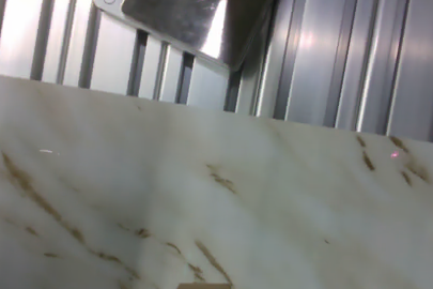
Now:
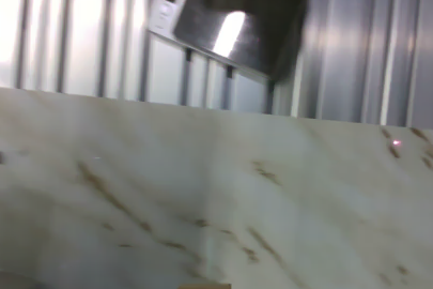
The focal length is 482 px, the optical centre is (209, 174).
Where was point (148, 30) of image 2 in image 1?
[95, 6]
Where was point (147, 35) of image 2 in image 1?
[94, 12]
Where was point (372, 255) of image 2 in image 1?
[338, 283]
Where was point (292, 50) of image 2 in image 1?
[261, 41]
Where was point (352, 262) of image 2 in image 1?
out of view
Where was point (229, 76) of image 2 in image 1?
[187, 65]
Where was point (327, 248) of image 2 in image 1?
[287, 272]
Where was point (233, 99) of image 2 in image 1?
[189, 91]
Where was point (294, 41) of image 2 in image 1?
[264, 30]
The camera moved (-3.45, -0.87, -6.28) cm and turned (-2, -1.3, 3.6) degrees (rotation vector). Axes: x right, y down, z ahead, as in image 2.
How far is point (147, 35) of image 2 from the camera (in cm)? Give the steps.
In image 1: (94, 12)
Lens distortion: small
With the camera's turn undone = (94, 12) rotated by (2, 1.3, -3.6) degrees = (94, 1)
Disparity in x = 94 - 147 = -53 px
Pixels from centre = 94 - 209 = -115 px
Depth = (focal length * move right - pixels from centre * move ahead) / disparity = (482 * (-3.45) - (-115) * (-6.28)) / (-53) = (-1662.9 - 722.2) / (-53) = -2385.1 / (-53) = 45.0 cm
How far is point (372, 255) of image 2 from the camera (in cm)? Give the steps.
In image 1: (338, 283)
Lens distortion: small
With the camera's turn undone = (338, 283) rotated by (2, 1.3, -3.6) degrees = (355, 257)
Disparity in x = 355 - 372 = -17 px
Pixels from centre = 355 - 209 = 146 px
Depth = (focal length * move right - pixels from centre * move ahead) / disparity = (482 * (-3.45) - 146 * (-6.28)) / (-17) = (-1662.9 - (-916.88)) / (-17) = -746.02 / (-17) = 43.9 cm
